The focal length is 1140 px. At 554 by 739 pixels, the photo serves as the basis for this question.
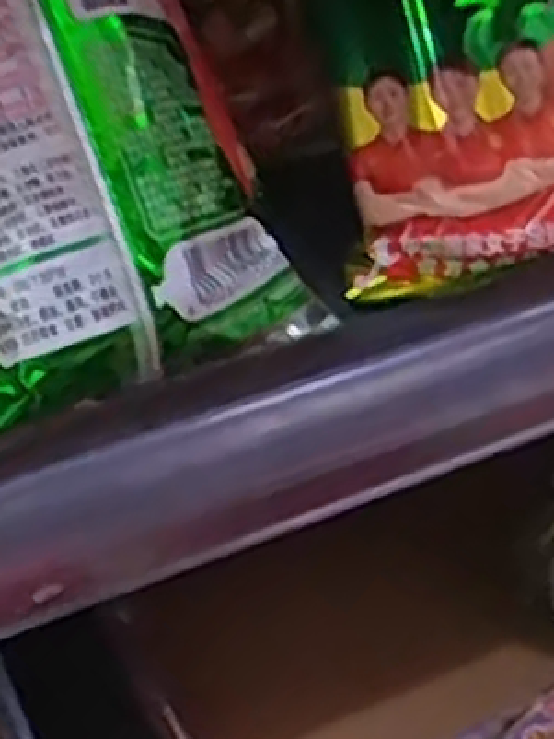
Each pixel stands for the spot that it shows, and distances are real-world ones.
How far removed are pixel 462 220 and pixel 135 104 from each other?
0.12m

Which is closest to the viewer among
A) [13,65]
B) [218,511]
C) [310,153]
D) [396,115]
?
[13,65]

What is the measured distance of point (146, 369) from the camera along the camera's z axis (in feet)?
1.06

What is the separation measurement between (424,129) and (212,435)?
128 mm

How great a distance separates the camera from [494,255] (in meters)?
0.38

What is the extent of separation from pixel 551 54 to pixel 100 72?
155 millimetres

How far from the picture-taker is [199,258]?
1.067ft

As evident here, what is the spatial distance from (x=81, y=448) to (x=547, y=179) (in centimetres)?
17.4

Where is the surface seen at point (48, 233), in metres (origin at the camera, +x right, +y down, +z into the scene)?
(-0.062, -0.037, 0.307)

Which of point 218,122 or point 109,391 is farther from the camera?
point 218,122

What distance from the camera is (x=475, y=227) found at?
37.9cm

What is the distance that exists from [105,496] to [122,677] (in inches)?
12.38

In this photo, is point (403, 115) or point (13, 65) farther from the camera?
point (403, 115)

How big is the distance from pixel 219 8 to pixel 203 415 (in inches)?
6.95

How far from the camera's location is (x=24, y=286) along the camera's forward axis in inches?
12.05

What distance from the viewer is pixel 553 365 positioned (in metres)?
0.39

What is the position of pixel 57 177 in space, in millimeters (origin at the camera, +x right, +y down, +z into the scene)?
(-60, -52, 309)

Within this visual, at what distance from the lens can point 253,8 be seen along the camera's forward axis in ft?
1.44

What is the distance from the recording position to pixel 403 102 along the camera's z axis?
0.38m

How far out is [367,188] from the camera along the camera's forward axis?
382 millimetres

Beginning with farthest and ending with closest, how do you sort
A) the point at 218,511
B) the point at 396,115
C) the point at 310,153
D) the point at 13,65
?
the point at 310,153 > the point at 396,115 > the point at 218,511 > the point at 13,65

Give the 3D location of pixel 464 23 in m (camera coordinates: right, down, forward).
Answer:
(0.064, -0.117, 0.384)

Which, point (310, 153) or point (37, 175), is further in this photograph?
point (310, 153)
